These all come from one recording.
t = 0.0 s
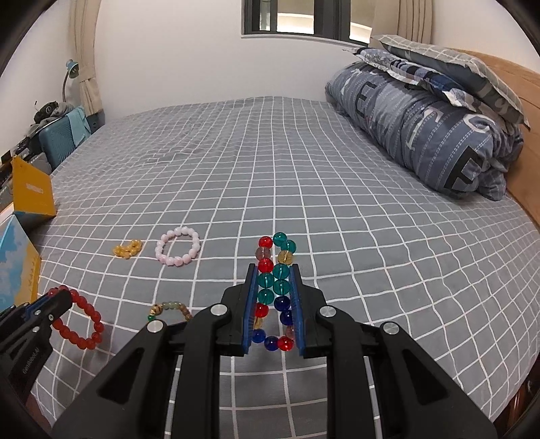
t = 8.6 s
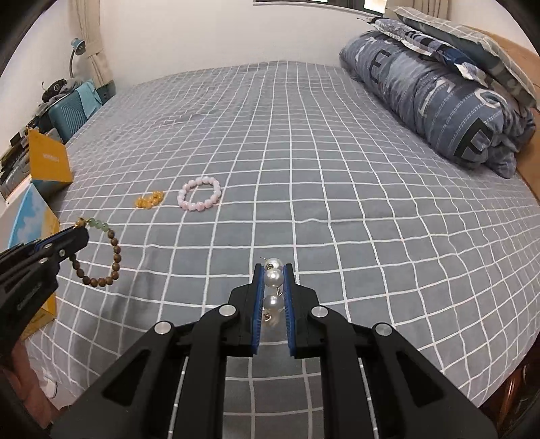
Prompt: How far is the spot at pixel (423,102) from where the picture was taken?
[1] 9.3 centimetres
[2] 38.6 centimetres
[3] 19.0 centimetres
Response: 2

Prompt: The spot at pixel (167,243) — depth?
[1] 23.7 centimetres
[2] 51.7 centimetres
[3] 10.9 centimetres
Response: 1

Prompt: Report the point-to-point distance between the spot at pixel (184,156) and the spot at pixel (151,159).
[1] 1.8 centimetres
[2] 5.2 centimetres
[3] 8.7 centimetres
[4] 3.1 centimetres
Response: 3

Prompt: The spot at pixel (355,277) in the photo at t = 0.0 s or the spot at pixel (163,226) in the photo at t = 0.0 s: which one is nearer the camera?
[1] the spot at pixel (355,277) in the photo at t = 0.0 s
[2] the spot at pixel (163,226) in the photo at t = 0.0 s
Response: 1

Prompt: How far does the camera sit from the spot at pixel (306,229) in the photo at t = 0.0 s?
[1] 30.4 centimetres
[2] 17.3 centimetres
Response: 1

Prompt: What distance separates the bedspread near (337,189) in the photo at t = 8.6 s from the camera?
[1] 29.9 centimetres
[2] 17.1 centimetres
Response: 1

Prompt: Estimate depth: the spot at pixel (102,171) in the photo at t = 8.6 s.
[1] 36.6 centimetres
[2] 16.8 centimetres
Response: 1

